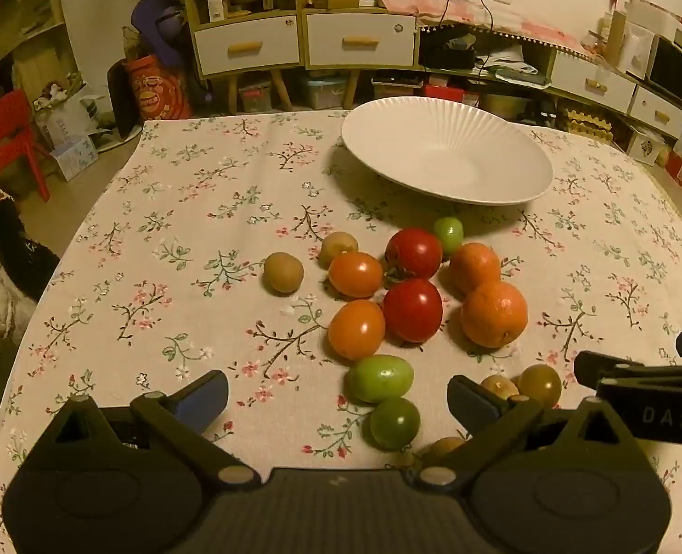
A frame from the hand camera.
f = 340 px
Q1. Pixel 124,496 from pixel 459,245, distance, in mm? Tell me briefly.
A1. Around 246 mm.

Q2. What's the distance to pixel 459,245 from the camera position, in mm? Tell me briefly.
A2. Estimated at 244 mm.

Q3. Say the depth of pixel 295,26. Measure in mm. Tell me briefly.
A3. Its depth is about 911 mm.

Q4. Give me the range from the camera to pixel 287,104. Measure in mm. Tell me briefly.
A4. Close to 1178 mm.

